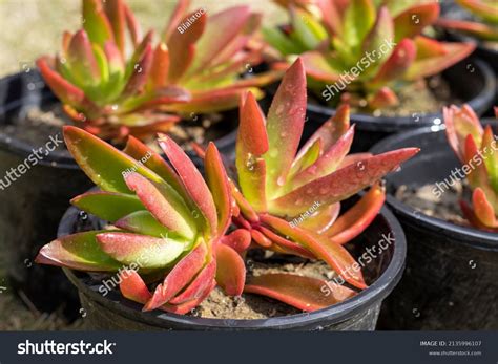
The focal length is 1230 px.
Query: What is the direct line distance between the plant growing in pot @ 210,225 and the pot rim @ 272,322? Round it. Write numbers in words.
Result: six centimetres
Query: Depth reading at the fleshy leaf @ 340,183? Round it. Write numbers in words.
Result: sixty-four centimetres
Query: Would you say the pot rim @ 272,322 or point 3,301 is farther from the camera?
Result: point 3,301
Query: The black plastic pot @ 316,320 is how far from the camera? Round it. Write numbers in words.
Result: sixty-one centimetres
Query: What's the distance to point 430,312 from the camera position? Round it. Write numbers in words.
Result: seventy-six centimetres
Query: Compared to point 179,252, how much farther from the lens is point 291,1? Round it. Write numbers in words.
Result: twenty-nine centimetres
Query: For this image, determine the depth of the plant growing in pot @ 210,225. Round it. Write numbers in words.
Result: sixty-three centimetres
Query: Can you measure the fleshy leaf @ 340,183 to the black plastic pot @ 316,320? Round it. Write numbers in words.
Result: eight centimetres
